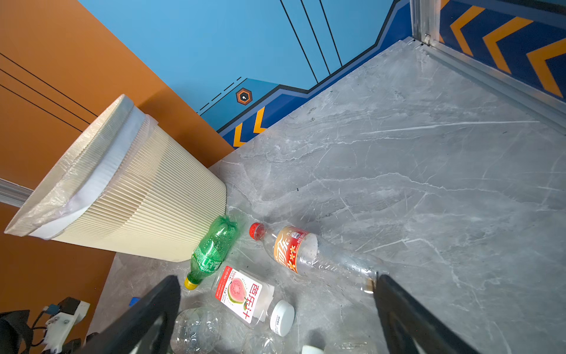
Question: Without touching the camera, which way should the cream ribbed bin @ 160,202 be moved sideways so that it's centred horizontally in the frame?
Answer: right

Question: If the cream ribbed bin @ 160,202 were picked up and set down at the red label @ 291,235, which way would it have moved across the image: left or right?
Answer: right

Question: Would moving the gripper ahead by 10 centimetres carry its fingertips past the red label?
Answer: No.

